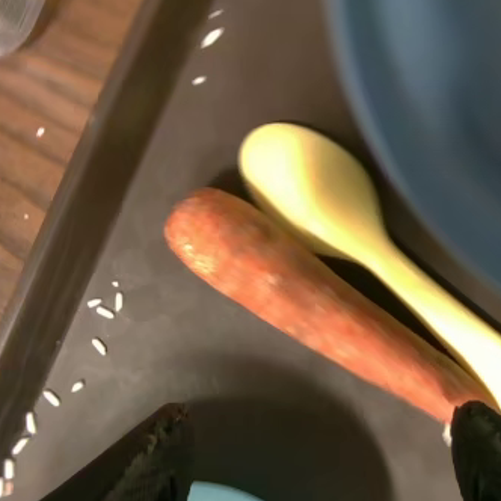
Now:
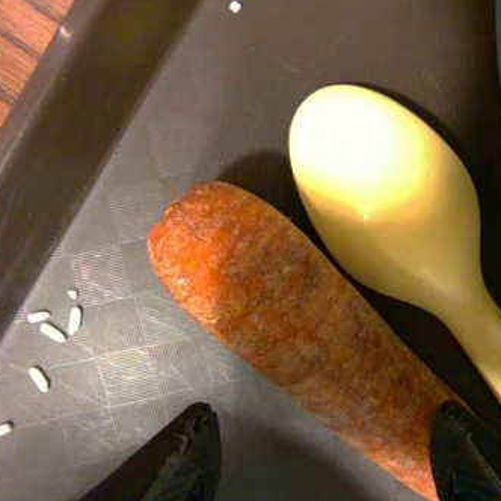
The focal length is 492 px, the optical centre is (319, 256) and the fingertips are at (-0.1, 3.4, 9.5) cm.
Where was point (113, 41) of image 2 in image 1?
[125, 116]
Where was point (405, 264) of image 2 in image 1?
[330, 228]
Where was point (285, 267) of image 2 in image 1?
[252, 229]
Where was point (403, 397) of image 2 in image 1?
[339, 305]
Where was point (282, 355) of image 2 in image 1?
[257, 284]
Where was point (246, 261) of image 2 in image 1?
[227, 228]
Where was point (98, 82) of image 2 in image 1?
[119, 144]
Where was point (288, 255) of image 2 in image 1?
[253, 223]
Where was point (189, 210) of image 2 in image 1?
[188, 202]
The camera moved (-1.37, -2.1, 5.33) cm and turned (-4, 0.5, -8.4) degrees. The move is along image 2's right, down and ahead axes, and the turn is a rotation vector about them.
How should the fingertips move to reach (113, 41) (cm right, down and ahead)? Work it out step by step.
Match in image 1: (125, 116)
Lens distortion: small
Without the rotation = (125, 116) rotated by (4, -0.5, 8.4) degrees = (141, 49)
Disparity in x = 141 - 113 = 28 px
Pixels from centre = 141 - 319 = -178 px
Depth = (focal length * move right - pixels from centre * move ahead) / disparity = (492 * (-1.37) - (-178) * 5.33) / 28 = (-674.04 - (-948.74)) / 28 = 274.7 / 28 = 9.8 cm
Right of the camera = (x - centre x) * depth / focal length = (113 - 319) * 9.8 / 492 = -4.1 cm
Down from the camera = (y - centre y) * depth / focal length = (41 - 256) * 9.8 / 492 = -4.3 cm
From the fingertips = (right, down, depth) - fingertips = (-4.1, -4.3, 9.8) - (-0.1, 3.4, 9.5) = (-4.0, -7.7, 0.3) cm
Between the fingers? no
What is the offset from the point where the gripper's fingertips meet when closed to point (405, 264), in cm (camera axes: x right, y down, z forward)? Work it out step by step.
Match in image 1: (330, 228)
Lens distortion: small
Without the rotation = (330, 228) rotated by (4, -0.5, 8.4) degrees = (332, 195)
Disparity in x = 332 - 405 = -73 px
Pixels from centre = 332 - 319 = 13 px
Depth = (focal length * move right - pixels from centre * move ahead) / disparity = (492 * (-1.37) - 13 * 5.33) / (-73) = (-674.04 - 69.29) / (-73) = -743.33 / (-73) = 10.2 cm
Right of the camera = (x - centre x) * depth / focal length = (405 - 319) * 10.2 / 492 = 1.8 cm
Down from the camera = (y - centre y) * depth / focal length = (264 - 256) * 10.2 / 492 = 0.2 cm
From the fingertips = (right, down, depth) - fingertips = (1.8, 0.2, 10.2) - (-0.1, 3.4, 9.5) = (1.9, -3.2, 0.7) cm
Between the fingers? no
